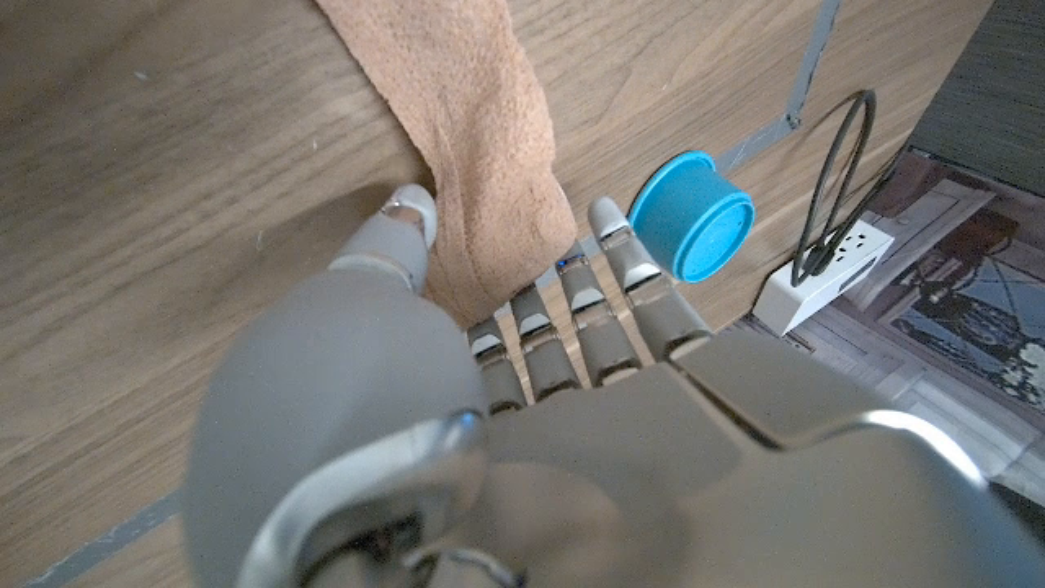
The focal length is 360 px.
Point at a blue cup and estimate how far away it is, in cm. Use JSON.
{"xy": [691, 218], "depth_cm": 21.5}
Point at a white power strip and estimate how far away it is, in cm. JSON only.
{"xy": [786, 304], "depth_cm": 42.7}
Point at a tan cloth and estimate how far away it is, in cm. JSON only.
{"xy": [436, 49], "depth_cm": 12.6}
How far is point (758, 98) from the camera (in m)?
0.234
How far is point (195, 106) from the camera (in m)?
0.112
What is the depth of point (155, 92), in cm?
10.7
